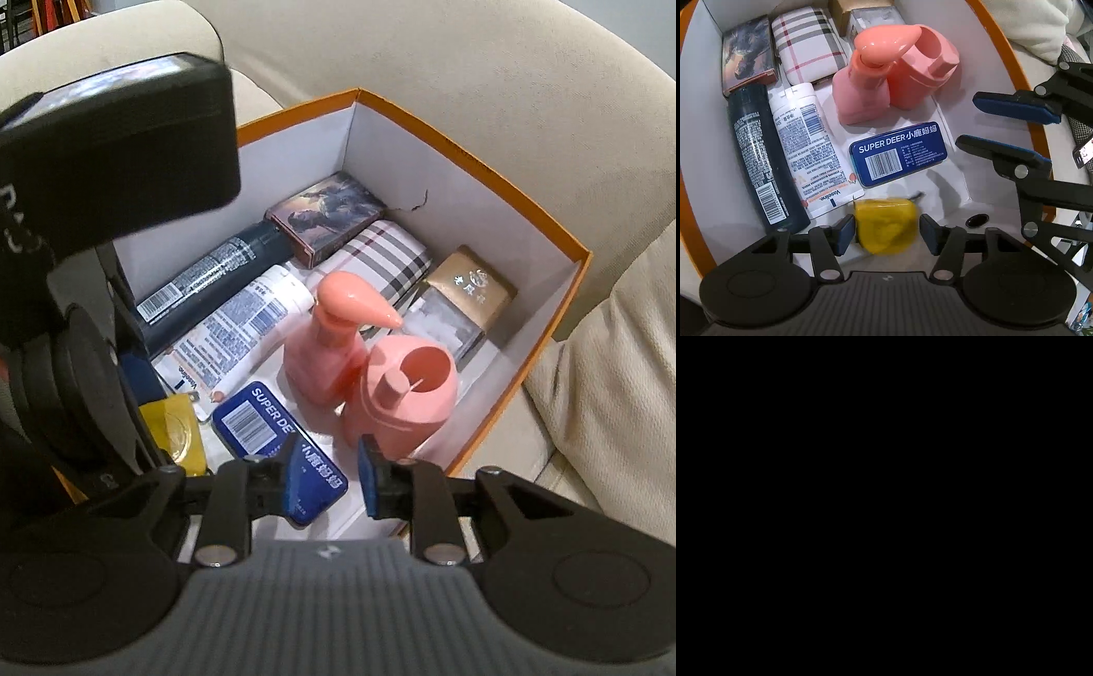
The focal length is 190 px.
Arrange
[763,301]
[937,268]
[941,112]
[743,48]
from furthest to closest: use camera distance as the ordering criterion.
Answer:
[941,112], [743,48], [937,268], [763,301]

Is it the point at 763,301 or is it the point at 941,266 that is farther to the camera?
the point at 941,266

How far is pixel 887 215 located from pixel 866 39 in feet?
0.387

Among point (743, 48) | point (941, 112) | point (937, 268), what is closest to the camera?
point (937, 268)

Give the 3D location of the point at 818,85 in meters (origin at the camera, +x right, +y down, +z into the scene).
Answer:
(-0.068, -0.084, 0.170)

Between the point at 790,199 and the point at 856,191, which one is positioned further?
the point at 856,191

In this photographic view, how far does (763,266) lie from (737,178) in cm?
12.4

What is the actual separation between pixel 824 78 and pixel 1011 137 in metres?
0.184

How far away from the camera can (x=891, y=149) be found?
185mm

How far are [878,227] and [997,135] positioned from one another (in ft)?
0.451

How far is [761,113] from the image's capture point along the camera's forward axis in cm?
13.8

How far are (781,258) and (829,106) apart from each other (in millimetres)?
151

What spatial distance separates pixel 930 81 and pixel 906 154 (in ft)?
0.243

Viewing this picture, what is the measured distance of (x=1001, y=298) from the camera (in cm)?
4.2

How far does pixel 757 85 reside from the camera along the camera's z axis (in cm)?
13.5

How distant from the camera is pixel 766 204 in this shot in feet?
0.449

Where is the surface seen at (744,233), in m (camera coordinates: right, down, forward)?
(-0.126, 0.055, 0.130)

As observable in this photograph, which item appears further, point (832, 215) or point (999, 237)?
point (832, 215)

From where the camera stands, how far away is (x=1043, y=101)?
8.8 centimetres

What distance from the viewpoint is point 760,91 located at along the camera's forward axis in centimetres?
13.7

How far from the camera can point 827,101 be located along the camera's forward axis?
176 mm

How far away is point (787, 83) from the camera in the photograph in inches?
6.22

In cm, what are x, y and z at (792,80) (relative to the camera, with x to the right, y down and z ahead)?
(-8.7, -8.2, 14.7)
